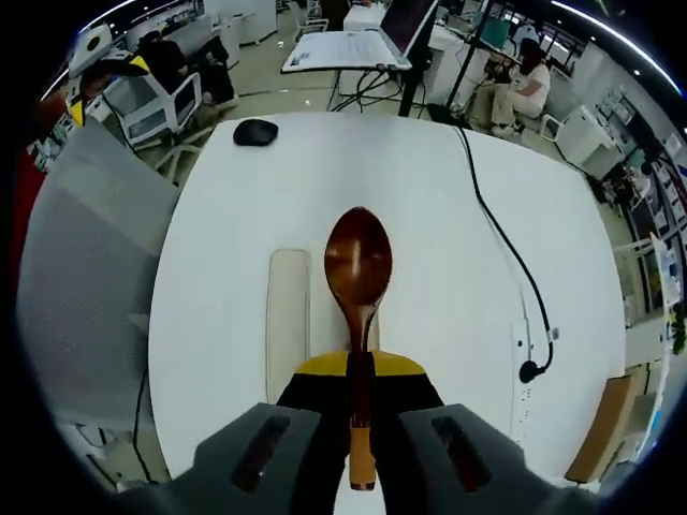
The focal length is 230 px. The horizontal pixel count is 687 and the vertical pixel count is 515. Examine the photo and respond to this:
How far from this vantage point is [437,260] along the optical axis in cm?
31.3

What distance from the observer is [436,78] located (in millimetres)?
1335

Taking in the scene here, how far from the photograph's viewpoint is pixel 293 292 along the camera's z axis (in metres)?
0.281

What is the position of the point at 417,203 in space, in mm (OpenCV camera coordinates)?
(100, -76, 350)

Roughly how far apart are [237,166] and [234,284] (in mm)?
224

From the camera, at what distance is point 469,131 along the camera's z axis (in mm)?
458

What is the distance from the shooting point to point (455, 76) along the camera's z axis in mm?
1252

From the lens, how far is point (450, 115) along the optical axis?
1.553m

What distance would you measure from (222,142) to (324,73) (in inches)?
89.29

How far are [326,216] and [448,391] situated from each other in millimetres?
301

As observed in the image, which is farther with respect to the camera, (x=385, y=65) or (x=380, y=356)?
(x=385, y=65)

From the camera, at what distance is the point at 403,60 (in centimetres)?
34.6

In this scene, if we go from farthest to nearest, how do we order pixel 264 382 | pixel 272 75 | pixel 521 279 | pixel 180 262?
pixel 272 75, pixel 521 279, pixel 180 262, pixel 264 382

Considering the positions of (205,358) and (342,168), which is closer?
(205,358)

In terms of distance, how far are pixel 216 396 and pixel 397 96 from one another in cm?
236.7

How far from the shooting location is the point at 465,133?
449mm

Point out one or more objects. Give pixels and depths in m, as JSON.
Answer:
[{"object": "wooden spoon", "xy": [359, 268], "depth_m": 0.132}, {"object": "cutlery case", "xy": [288, 322], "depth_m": 0.265}]

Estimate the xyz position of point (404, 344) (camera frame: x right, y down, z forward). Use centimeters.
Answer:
(6.2, 11.8, 26.4)
